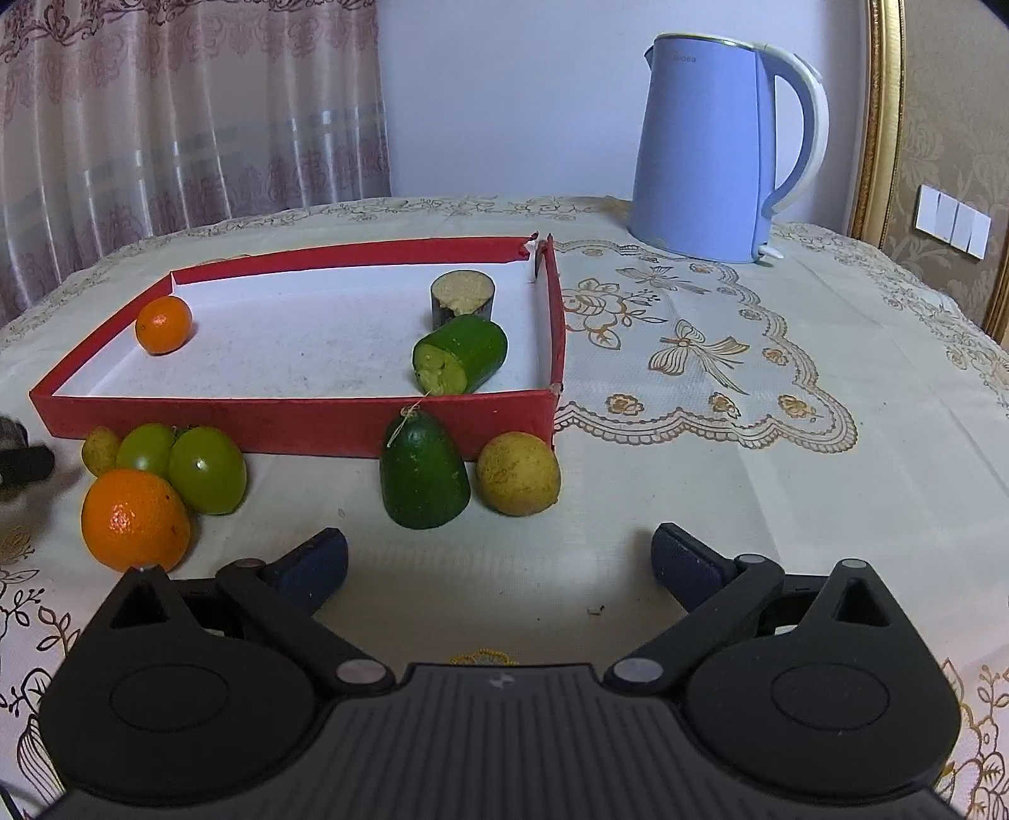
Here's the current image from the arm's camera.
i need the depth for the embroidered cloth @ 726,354 approx. 25.5 cm
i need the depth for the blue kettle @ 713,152 approx. 34.9 cm
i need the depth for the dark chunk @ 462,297 approx. 24.1 cm
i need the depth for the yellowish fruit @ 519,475 approx. 15.3 cm
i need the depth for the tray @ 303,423 approx. 17.3 cm
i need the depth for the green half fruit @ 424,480 approx. 15.0 cm
